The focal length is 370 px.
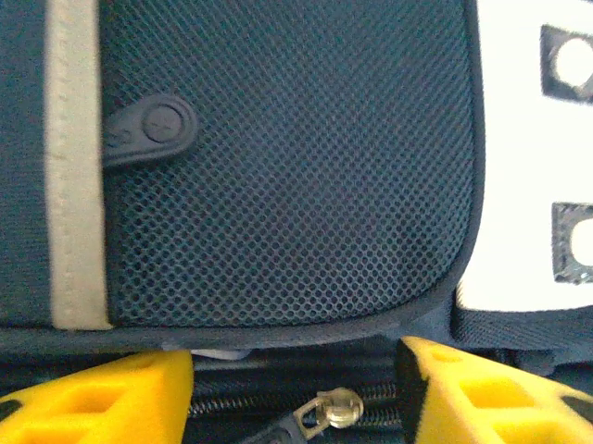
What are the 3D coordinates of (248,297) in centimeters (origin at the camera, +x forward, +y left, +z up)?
(7.5, 0.9, -1.5)

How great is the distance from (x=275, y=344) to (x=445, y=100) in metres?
0.075

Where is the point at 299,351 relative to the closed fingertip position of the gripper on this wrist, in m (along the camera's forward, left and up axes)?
(0.003, -0.001, 0.000)

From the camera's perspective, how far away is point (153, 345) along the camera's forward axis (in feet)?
0.229

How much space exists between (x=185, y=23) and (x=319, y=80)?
32 mm

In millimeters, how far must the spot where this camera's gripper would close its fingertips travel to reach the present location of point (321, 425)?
19

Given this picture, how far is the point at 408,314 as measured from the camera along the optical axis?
83 mm

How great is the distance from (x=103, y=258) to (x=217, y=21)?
0.056 m

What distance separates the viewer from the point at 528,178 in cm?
10.8

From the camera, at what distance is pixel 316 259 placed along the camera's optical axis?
0.079 m

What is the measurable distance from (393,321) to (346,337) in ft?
0.036

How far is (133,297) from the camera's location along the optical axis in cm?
7.0

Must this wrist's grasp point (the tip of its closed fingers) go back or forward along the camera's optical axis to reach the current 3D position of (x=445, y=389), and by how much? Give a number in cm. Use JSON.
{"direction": "back", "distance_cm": 2.9}

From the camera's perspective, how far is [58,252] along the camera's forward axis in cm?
6.7

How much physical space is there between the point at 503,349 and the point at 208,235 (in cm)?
9.3

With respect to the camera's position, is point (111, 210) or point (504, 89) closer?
point (111, 210)

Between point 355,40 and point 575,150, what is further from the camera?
point 575,150

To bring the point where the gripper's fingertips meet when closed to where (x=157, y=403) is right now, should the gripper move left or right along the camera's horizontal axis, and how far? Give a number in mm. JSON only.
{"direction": "left", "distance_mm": 26}

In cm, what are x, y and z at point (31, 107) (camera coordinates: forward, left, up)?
(6.8, 4.9, 2.2)

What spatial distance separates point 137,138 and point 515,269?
0.103 meters

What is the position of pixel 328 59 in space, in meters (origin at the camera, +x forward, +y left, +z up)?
(0.087, -0.009, 0.039)

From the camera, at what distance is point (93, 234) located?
0.225 ft

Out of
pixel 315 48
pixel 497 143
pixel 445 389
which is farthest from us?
pixel 497 143

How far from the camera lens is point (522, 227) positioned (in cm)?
10.5

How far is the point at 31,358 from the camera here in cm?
7.9

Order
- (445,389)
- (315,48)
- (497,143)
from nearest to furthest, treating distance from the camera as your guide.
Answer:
(445,389) → (315,48) → (497,143)

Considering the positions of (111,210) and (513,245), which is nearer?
(111,210)
